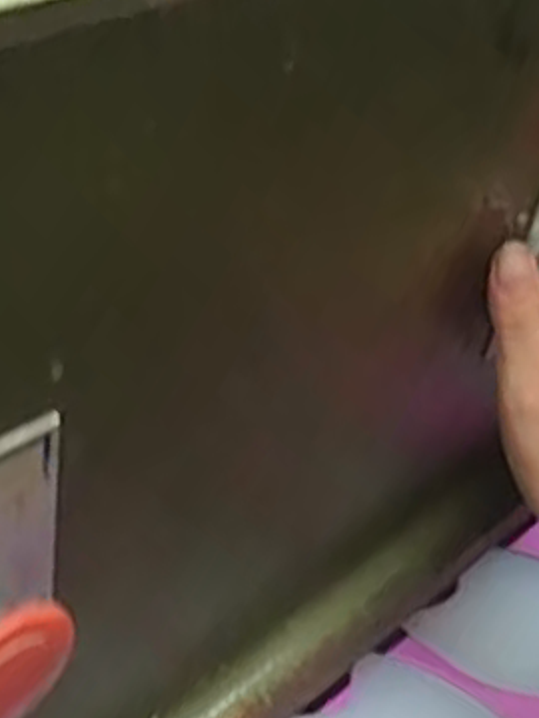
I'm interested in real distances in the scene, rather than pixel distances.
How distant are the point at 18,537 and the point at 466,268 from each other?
218mm

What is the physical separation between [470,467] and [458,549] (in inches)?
1.84

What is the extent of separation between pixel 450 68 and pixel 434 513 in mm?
233

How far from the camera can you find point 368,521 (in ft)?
1.710

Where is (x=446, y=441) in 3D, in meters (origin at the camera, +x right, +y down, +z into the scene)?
(0.076, 0.036, 0.488)

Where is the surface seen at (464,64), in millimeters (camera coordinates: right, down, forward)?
(57, -87, 338)

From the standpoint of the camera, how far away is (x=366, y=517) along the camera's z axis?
52.0 cm

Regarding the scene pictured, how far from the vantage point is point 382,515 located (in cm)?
51.9

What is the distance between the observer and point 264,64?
9.68 inches

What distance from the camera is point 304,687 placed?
17.09 inches

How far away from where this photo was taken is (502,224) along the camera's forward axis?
40.1 centimetres

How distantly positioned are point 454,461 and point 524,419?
101 millimetres

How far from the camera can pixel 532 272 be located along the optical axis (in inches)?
15.62

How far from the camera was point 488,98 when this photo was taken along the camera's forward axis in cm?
35.2

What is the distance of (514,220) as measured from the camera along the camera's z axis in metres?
0.400

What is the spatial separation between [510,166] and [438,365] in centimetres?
10.8

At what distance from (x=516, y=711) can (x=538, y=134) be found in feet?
0.870

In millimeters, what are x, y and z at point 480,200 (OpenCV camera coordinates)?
(73, -55, 395)
